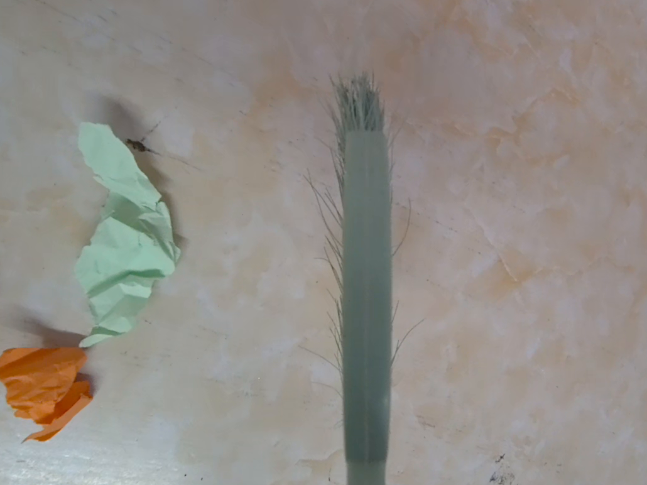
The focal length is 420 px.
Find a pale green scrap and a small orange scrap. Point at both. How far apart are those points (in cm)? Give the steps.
Pale green scrap: pixel (130, 254), depth ~ 20.1 cm
Small orange scrap: pixel (46, 396), depth ~ 18.3 cm
Gap across the image ~ 6.4 cm
Depth gap = 20.1 - 18.3 = 1.8 cm
Straight-line distance = sqrt(gap across the image**2 + depth gap**2) = sqrt(6.4**2 + 1.8**2) = 6.6 cm
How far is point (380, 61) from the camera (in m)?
0.242
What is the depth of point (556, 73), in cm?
30.0
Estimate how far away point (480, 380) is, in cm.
31.0
